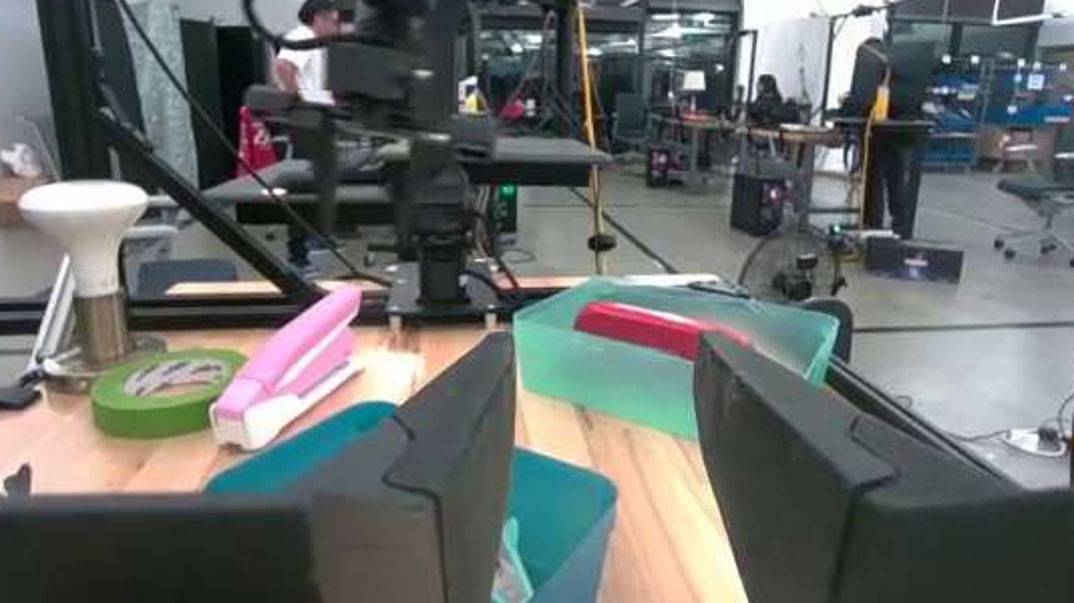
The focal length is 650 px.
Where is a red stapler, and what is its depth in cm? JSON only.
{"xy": [610, 320], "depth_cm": 59.2}
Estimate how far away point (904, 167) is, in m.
3.833
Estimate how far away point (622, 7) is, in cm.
552.5
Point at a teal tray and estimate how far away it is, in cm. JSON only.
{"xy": [598, 372], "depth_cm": 54.5}
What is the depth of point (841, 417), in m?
0.072
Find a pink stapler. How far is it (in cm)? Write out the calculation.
Position in the image: (302, 364)
Edges: (216, 432), (349, 326)
Size in the image = √((349 − 216)² + (432 − 326)²) = 170 px
Real size ≈ 14.5 cm
Depth = focal length × real size ÷ size in the image = 650 × 14.5 ÷ 170 = 55.4 cm
